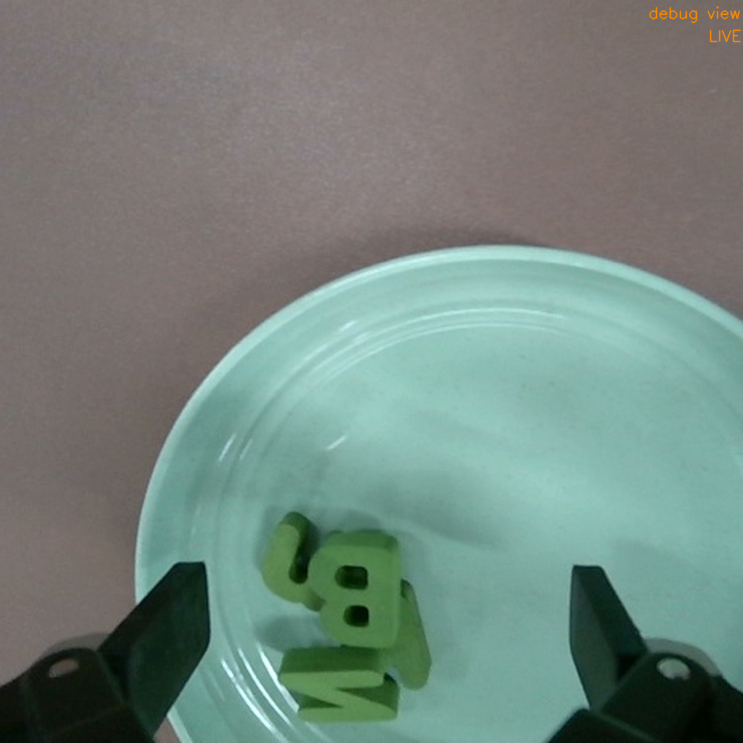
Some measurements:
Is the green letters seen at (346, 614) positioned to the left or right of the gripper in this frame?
Left

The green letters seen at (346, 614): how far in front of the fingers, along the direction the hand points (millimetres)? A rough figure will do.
13mm

